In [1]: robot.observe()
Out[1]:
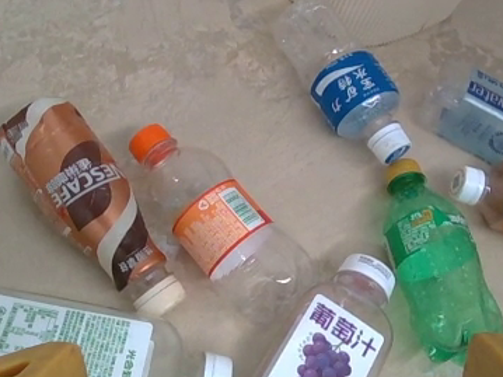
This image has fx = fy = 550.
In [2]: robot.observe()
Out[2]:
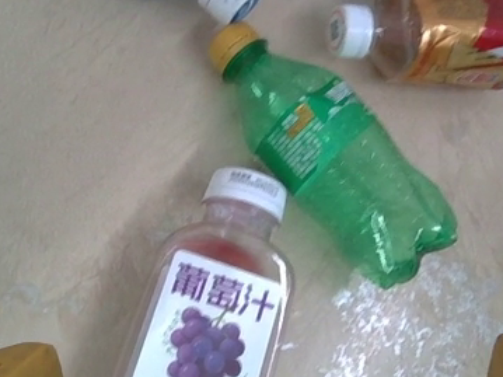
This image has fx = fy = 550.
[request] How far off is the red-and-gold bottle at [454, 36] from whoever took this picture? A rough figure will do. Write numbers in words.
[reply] three hundred eleven millimetres
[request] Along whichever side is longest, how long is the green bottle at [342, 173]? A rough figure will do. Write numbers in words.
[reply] one hundred fifty-six millimetres
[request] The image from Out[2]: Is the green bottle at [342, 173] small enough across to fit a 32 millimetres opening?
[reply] no
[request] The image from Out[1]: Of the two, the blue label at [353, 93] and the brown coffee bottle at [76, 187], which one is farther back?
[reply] the blue label
